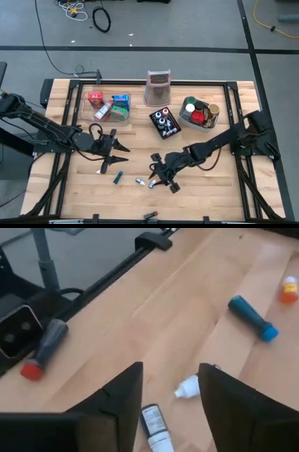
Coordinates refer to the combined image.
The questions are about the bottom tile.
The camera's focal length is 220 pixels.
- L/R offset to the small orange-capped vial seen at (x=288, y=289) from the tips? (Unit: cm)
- Maybe 16.3 centimeters to the right.
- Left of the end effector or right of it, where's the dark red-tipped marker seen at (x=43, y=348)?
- I'd say left.
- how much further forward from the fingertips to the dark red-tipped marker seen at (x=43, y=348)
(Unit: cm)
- Looks like 9.7 centimeters.
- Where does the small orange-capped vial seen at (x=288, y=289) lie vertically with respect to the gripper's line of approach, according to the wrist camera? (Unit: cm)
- 1.1 centimeters up in the tool frame.
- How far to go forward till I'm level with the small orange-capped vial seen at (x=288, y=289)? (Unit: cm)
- Roughly 18.6 centimeters.
